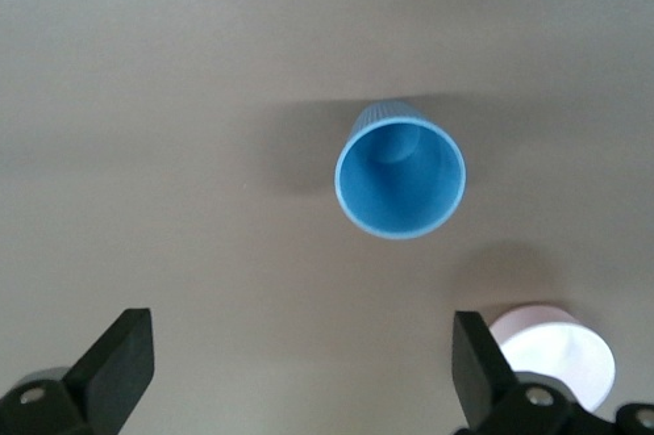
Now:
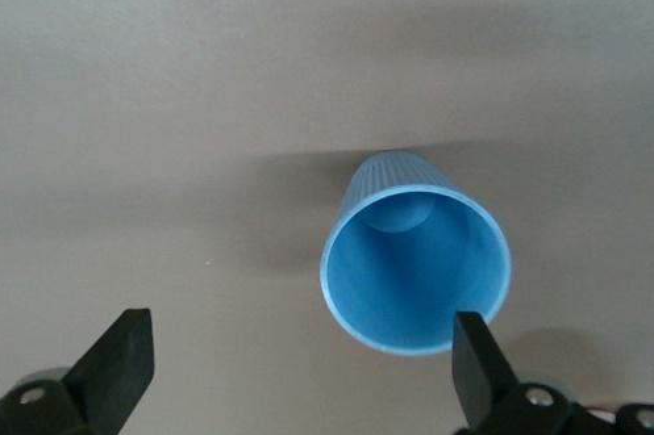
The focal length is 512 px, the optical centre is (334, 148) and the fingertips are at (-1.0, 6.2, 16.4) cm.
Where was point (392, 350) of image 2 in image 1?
[384, 234]
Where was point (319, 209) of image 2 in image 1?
[328, 145]
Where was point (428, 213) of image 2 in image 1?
[414, 147]
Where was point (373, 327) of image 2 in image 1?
[371, 220]
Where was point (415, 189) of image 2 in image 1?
[402, 121]
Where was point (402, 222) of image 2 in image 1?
[394, 155]
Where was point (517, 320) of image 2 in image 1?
[478, 232]
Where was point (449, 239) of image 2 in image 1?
[427, 165]
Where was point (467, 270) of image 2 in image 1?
[438, 184]
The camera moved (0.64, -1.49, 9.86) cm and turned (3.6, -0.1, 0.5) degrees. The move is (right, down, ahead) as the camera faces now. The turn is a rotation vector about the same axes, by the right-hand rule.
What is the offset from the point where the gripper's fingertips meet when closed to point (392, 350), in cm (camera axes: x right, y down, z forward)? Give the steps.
Match in image 1: (384, 234)
Lens distortion: small
Corrected for the turn = (384, 234) rotated by (-3.6, 0.1, -0.5) degrees = (386, 267)
Parallax in y = 267 - 350 = -83 px
Pixels from centre = 267 - 148 = 119 px
Depth = (focal length · move down - pixels from centre · move ahead) / parallax = (512 · (-1.49) - 119 · 9.86) / (-83) = (-762.88 - 1173.34) / (-83) = -1936.22 / (-83) = 23.3 cm
Right of the camera = (x - centre x) · depth / focal length = (392 - 334) · 23.3 / 512 = 2.6 cm
Down from the camera = (y - centre y) · depth / focal length = (350 - 148) · 23.3 / 512 = 9.2 cm
From the fingertips = (right, down, depth) - fingertips = (2.6, 9.2, 23.3) - (-1.0, 6.2, 16.4) = (3.6, 3.0, 6.9) cm
Between the fingers? no
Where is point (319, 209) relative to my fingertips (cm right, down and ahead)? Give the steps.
Match in image 1: (328, 145)
Lens distortion: small
Corrected for the turn = (328, 145) rotated by (-3.6, 0.1, -0.5) degrees = (329, 177)
Parallax in y = 177 - 209 = -32 px
Pixels from centre = 177 - 148 = 29 px
Depth = (focal length · move down - pixels from centre · move ahead) / parallax = (512 · (-1.49) - 29 · 9.86) / (-32) = (-762.88 - 285.94) / (-32) = -1048.82 / (-32) = 32.8 cm
Right of the camera = (x - centre x) · depth / focal length = (319 - 334) · 32.8 / 512 = -1.0 cm
Down from the camera = (y - centre y) · depth / focal length = (209 - 148) · 32.8 / 512 = 3.9 cm
From the fingertips = (right, down, depth) - fingertips = (-1.0, 3.9, 32.8) - (-1.0, 6.2, 16.4) = (0.0, -2.3, 16.4) cm
Between the fingers? no
